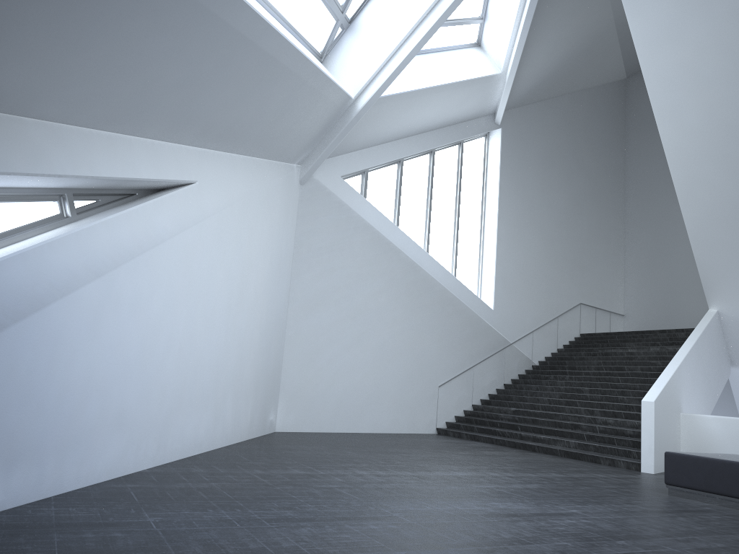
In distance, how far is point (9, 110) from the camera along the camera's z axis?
5085 millimetres

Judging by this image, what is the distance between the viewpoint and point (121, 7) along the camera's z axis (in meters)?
5.09

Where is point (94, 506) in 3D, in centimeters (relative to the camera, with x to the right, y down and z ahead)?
(-223, 186, 519)

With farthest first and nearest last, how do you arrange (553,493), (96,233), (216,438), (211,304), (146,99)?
(216,438)
(211,304)
(553,493)
(146,99)
(96,233)

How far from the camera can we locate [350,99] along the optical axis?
13141mm

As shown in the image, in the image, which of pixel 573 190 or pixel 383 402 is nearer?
pixel 383 402

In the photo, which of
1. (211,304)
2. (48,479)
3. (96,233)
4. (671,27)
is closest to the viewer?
(48,479)

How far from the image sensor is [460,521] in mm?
5748

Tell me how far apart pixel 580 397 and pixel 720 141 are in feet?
23.1

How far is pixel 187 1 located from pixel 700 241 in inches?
516

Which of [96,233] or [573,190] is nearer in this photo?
[96,233]

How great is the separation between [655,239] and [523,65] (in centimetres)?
1036

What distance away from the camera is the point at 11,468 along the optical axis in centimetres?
486

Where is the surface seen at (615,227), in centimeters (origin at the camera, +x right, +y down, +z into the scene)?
(978, -196, 2539)

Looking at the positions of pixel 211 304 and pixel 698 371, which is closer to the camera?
pixel 211 304

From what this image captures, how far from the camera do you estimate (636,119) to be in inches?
1032

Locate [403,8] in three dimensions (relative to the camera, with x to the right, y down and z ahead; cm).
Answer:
(65, -510, 1214)

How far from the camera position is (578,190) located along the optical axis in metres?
23.5

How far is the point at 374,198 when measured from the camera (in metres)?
17.2

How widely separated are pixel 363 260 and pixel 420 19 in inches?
235

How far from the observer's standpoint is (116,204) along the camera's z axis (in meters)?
7.46

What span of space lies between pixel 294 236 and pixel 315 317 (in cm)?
193

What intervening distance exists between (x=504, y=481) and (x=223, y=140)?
6254 mm
